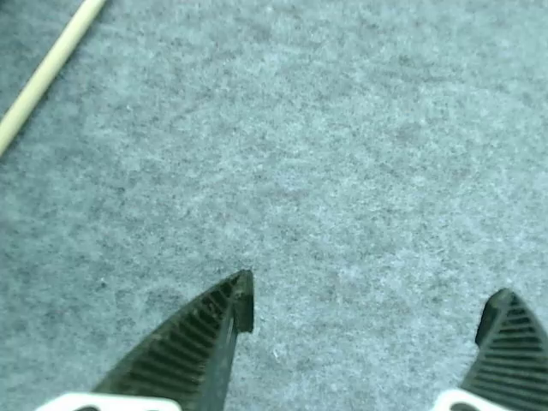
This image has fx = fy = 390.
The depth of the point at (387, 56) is 17.0 cm.
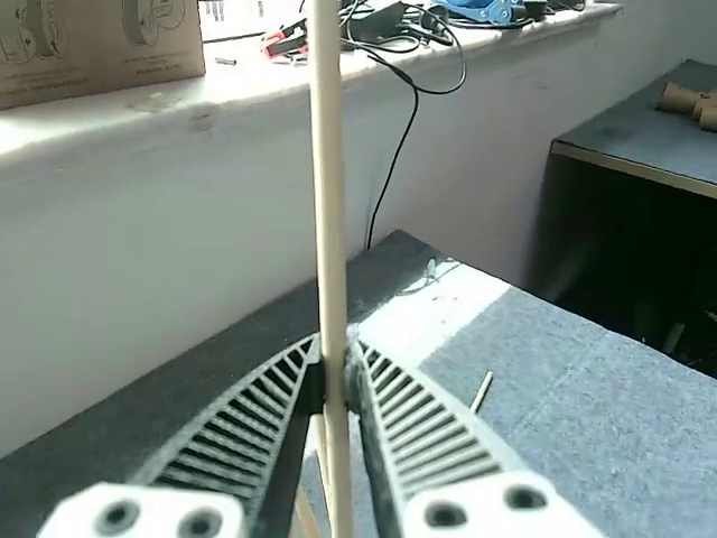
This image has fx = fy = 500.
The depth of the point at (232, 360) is 52.7 cm.
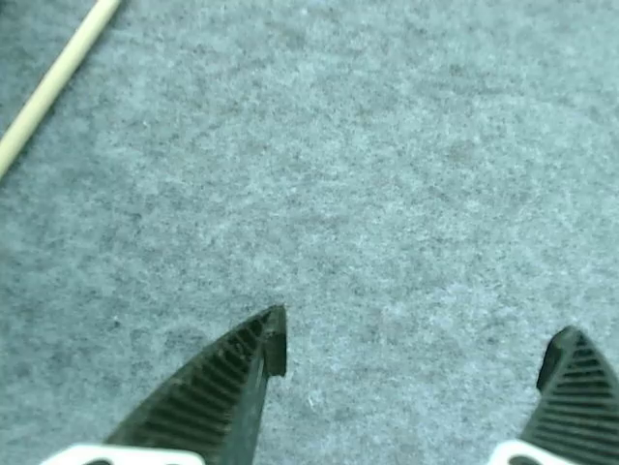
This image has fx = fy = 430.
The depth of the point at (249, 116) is 16.0 cm.
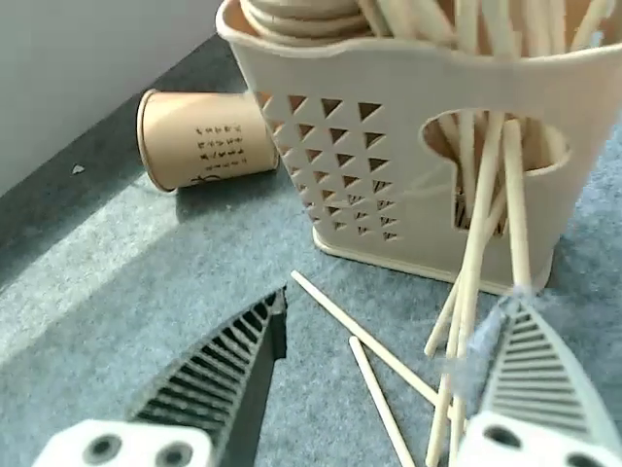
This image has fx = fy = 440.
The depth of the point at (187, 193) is 35.0 cm.
